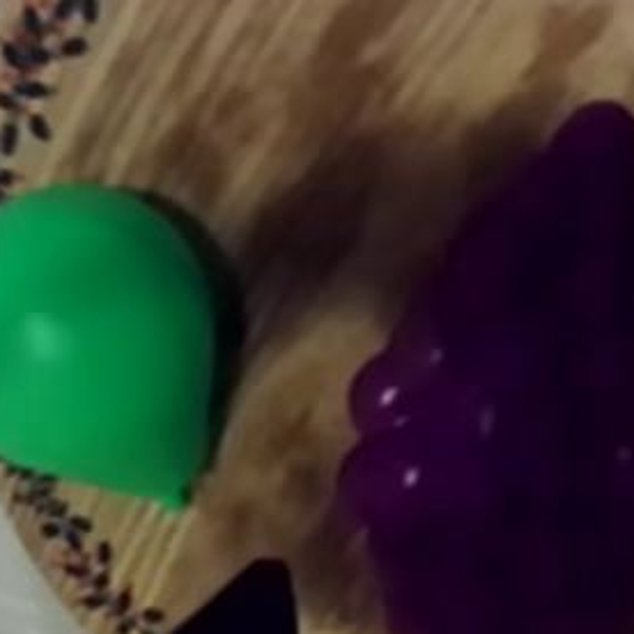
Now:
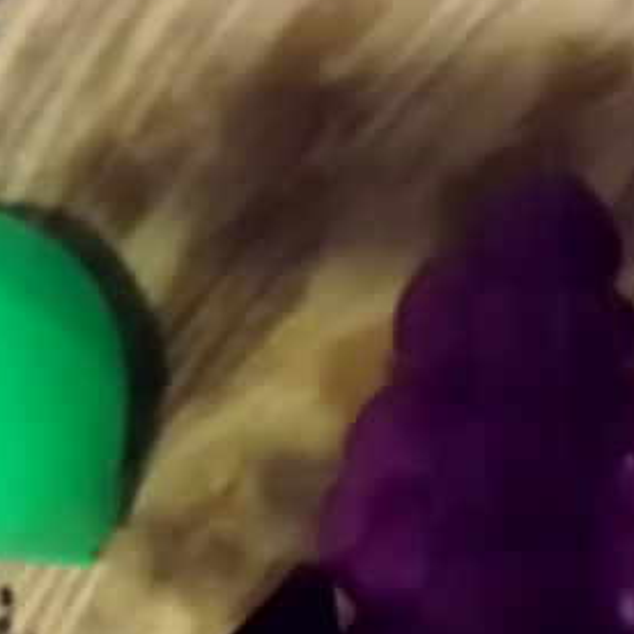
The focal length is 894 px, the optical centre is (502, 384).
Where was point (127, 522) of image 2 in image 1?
[214, 466]
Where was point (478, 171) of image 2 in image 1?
[493, 119]
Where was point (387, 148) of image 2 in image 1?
[418, 109]
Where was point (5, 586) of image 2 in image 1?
[104, 543]
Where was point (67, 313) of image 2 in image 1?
[167, 252]
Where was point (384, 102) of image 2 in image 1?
[413, 73]
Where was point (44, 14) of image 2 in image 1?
[133, 33]
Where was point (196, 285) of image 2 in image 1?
[269, 241]
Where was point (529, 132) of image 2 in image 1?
[530, 83]
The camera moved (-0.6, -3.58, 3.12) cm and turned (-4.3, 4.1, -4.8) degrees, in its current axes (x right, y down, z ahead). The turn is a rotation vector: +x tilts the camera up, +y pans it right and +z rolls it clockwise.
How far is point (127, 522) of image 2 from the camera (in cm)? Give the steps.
In image 1: (214, 466)
Lens distortion: too large to triangulate
Estimated depth: about 20.0 cm
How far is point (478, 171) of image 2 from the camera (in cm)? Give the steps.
In image 1: (493, 119)
Lens distortion: too large to triangulate
Estimated depth: about 15.7 cm
